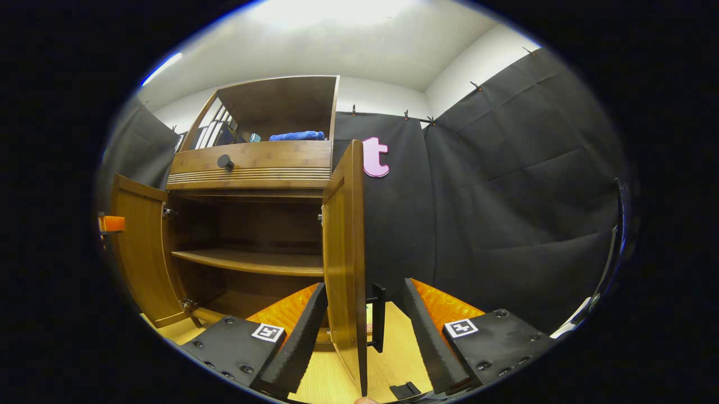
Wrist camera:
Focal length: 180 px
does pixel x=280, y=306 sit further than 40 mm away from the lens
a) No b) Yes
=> b)
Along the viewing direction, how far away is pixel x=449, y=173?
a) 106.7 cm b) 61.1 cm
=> a)
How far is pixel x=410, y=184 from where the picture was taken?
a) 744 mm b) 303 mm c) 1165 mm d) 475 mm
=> c)
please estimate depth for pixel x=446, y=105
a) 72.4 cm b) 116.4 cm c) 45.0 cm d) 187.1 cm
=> d)
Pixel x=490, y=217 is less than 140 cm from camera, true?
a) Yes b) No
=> a)
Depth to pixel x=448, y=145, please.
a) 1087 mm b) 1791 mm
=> a)
